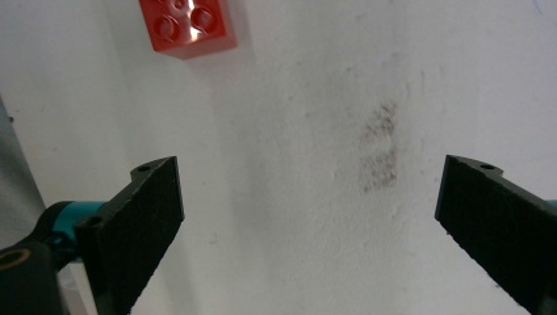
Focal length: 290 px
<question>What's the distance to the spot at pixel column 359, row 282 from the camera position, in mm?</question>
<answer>About 198 millimetres from the camera.</answer>
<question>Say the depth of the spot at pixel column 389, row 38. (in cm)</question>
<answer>Close to 16 centimetres.</answer>
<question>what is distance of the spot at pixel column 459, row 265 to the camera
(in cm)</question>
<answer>20 centimetres, roughly.</answer>
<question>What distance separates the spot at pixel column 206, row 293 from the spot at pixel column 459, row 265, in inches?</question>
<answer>7 inches or so.</answer>
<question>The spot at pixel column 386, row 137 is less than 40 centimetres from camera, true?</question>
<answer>Yep.</answer>
